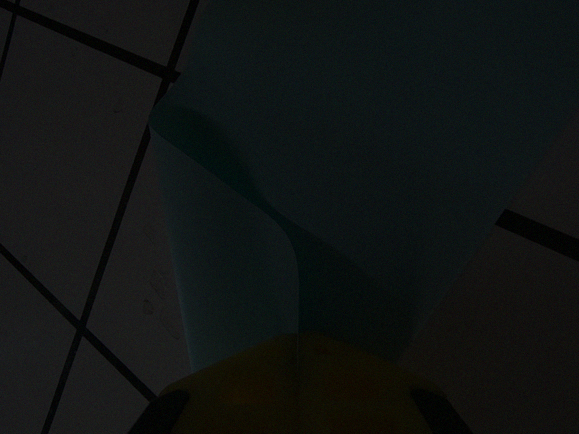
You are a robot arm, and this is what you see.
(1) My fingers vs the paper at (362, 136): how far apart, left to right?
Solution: 1.6 centimeters to the right.
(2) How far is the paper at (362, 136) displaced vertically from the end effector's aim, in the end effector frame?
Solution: 5.2 centimeters up.
